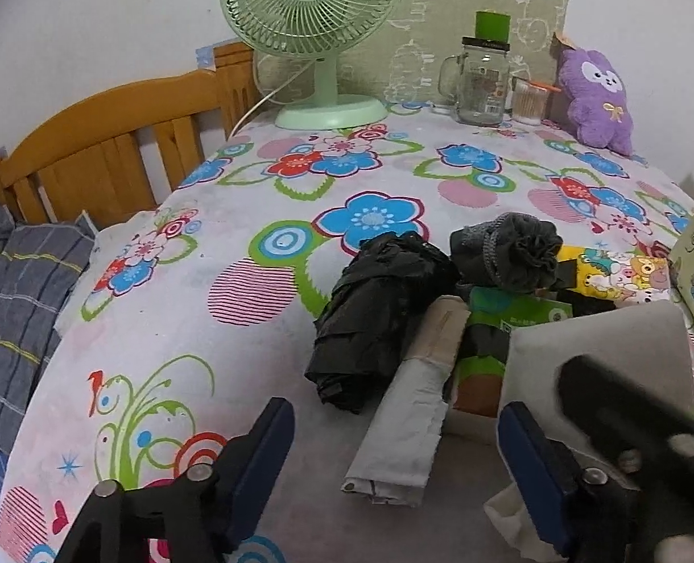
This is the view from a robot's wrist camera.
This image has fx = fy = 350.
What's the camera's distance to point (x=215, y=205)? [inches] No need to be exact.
11 inches
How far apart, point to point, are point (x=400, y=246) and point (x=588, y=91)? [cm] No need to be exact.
52 centimetres
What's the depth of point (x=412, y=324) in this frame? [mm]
155 millimetres
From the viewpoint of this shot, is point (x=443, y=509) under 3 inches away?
no
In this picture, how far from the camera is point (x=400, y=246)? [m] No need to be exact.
0.18 metres
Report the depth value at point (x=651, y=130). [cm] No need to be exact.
50 centimetres
